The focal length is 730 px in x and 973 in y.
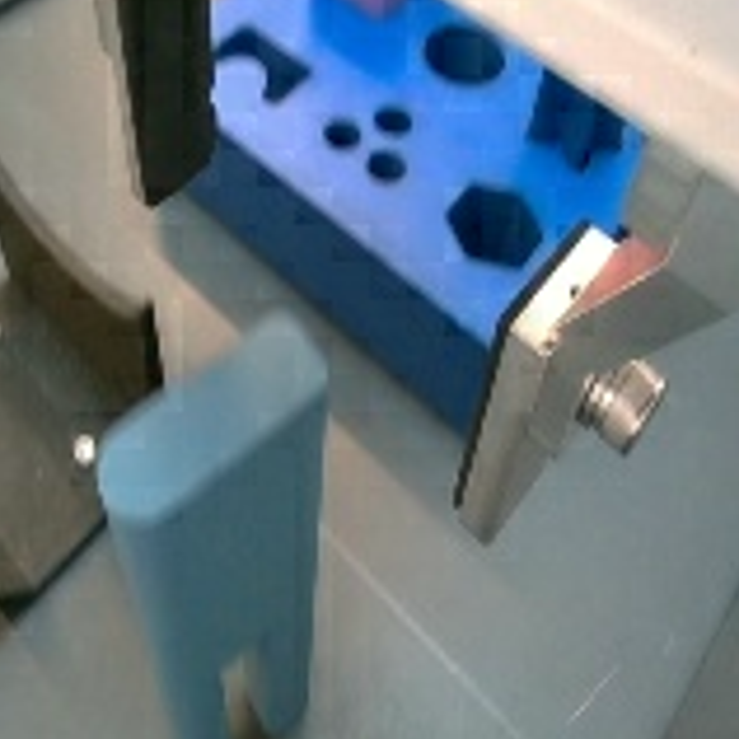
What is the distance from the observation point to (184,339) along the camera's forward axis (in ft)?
1.166

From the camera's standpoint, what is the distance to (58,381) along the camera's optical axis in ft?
1.072

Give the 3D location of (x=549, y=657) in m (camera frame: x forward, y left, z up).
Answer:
(0.295, -0.071, -0.087)

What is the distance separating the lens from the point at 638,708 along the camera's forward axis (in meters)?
0.289

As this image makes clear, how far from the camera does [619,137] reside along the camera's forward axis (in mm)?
372

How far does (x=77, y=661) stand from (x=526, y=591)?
0.605 feet

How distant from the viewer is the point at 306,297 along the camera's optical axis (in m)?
0.375

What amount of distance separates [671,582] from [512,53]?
21.6 cm

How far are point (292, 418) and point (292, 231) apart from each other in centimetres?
20.9

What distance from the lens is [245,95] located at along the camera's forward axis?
0.369 metres

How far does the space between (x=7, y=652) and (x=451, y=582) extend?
0.598 feet

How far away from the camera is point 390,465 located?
0.332m

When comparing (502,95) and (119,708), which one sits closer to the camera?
(119,708)

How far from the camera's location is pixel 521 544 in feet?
1.047

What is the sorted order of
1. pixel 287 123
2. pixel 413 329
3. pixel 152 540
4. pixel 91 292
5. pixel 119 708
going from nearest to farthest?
1. pixel 152 540
2. pixel 119 708
3. pixel 91 292
4. pixel 413 329
5. pixel 287 123

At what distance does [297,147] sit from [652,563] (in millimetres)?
212

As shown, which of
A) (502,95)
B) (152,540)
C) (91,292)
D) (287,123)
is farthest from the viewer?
(502,95)

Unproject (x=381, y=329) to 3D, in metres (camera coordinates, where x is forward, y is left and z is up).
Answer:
(0.346, -0.005, 0.013)

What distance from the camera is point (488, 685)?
0.287 m

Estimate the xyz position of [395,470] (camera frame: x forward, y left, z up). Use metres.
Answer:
(0.331, -0.011, -0.034)

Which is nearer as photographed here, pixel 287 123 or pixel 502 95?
pixel 287 123

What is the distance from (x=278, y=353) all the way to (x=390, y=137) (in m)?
0.218

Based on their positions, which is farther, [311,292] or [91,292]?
[311,292]
